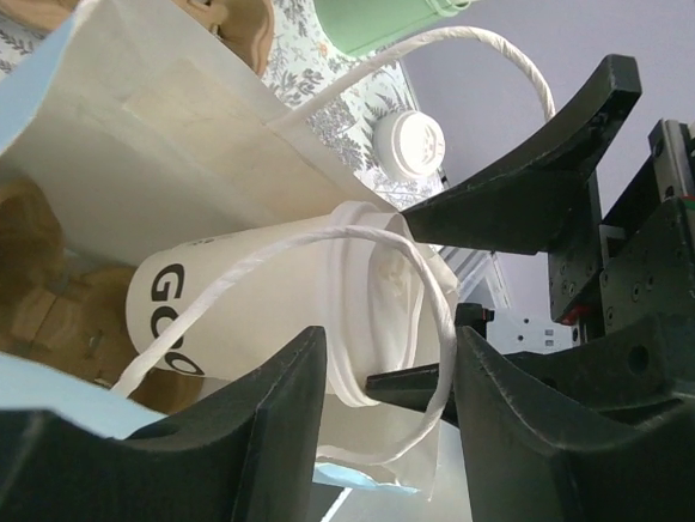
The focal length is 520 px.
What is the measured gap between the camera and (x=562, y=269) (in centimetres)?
21.7

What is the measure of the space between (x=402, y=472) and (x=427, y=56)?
2.300ft

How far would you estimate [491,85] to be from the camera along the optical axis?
2.476ft

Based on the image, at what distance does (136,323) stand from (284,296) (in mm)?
87

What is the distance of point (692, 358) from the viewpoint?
4.49 inches

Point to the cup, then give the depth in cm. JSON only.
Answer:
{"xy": [248, 301], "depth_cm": 21.1}

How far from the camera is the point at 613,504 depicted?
0.043m

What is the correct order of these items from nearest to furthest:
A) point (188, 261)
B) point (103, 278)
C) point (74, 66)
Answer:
point (74, 66), point (188, 261), point (103, 278)

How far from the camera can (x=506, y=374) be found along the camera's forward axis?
3.93 inches

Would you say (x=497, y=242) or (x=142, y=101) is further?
(x=497, y=242)

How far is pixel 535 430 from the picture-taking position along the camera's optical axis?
2.73 inches

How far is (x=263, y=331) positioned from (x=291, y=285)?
0.073ft

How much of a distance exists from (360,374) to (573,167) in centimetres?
11.6

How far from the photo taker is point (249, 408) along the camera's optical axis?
0.086 m

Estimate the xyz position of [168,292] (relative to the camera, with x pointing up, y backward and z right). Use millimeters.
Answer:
(-14, -236, -79)

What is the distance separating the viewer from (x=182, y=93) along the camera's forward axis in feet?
0.669

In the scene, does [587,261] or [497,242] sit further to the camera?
[497,242]

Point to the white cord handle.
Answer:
(447, 337)

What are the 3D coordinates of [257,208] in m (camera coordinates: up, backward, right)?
(0.026, -0.259, -0.043)
